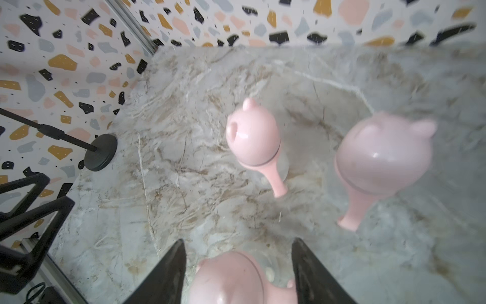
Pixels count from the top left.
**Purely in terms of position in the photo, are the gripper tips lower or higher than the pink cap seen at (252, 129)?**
lower

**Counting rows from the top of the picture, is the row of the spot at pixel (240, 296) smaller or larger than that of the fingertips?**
larger

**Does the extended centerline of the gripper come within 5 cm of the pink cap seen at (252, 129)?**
yes

